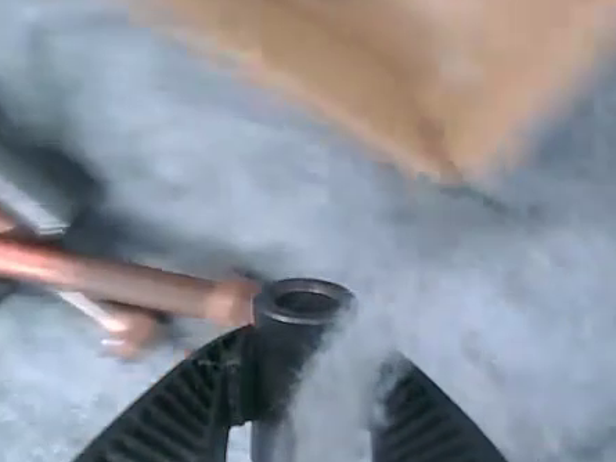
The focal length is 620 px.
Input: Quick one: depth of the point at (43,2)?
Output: Approx. 142 mm
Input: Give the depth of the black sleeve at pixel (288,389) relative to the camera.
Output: Approx. 114 mm
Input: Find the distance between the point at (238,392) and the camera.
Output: Approx. 116 mm
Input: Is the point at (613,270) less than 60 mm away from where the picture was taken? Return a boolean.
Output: False
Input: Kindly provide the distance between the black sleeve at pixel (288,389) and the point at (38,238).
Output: Approx. 82 mm
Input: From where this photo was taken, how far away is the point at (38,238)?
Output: Approx. 159 mm
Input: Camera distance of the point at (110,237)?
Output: Approx. 162 mm
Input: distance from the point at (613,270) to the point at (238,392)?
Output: Approx. 100 mm
